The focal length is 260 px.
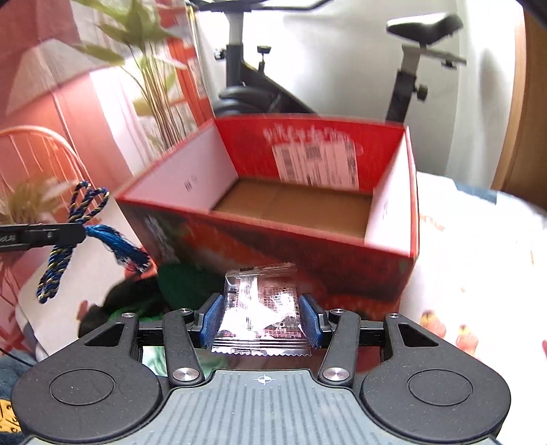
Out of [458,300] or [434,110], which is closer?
[458,300]

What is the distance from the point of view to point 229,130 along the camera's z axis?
38.6 centimetres

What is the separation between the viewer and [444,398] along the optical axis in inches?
1.70

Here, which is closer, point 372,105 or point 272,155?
point 272,155

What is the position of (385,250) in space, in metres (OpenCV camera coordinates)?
(0.074, 0.007, 0.141)

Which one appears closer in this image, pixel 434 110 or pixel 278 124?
pixel 278 124

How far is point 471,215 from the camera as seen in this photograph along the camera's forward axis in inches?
11.85

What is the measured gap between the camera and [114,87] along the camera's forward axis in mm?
460

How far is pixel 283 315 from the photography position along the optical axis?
138 millimetres

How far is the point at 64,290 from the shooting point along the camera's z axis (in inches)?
13.42

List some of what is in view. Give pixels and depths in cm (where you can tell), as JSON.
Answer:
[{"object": "red box", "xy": [274, 240], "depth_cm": 18.1}, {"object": "packet", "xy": [262, 310]}]

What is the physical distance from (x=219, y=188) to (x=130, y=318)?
33.9 centimetres

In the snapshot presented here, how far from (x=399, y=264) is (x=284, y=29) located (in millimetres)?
1091

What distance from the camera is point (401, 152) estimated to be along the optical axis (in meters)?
0.26

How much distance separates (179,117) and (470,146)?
92.2 centimetres

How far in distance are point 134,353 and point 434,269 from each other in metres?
0.31

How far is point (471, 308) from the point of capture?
0.685 feet

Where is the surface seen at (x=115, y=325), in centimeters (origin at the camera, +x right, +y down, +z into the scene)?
(-5.7, 3.4, 8.3)
